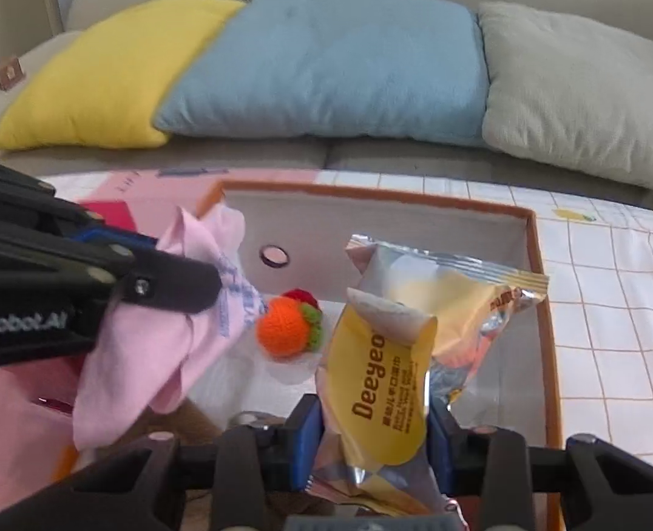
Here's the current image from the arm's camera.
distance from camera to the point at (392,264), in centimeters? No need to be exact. 16
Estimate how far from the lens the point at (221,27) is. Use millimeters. 710
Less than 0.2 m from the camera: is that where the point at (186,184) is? No.
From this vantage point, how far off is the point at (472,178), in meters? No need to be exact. 0.53
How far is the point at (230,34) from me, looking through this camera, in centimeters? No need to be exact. 61
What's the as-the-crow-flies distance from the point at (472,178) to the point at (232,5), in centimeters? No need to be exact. 60
